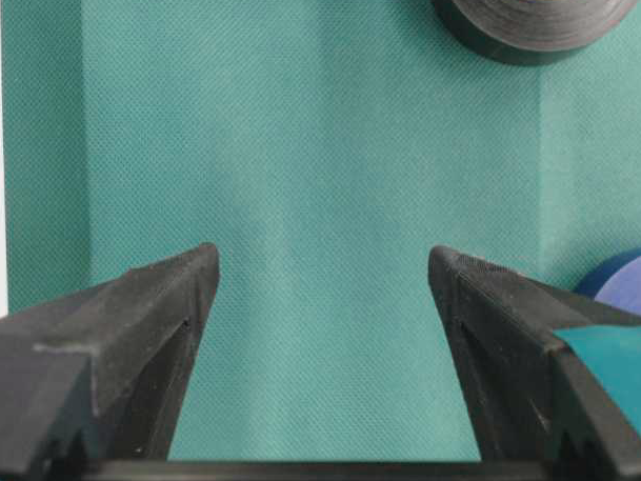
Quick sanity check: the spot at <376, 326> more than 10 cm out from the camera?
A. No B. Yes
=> B.
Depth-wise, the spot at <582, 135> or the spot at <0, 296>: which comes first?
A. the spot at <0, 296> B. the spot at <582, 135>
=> A.
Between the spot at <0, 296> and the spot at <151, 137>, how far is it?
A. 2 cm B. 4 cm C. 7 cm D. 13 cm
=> C.
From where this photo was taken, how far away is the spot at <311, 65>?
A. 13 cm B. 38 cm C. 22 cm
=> C.
